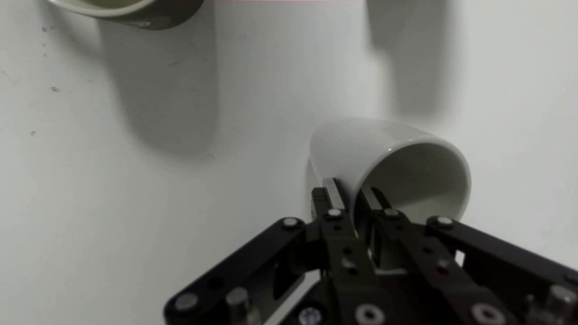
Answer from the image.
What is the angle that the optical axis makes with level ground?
about 70 degrees
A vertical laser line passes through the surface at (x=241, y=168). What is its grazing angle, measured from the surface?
about 90 degrees
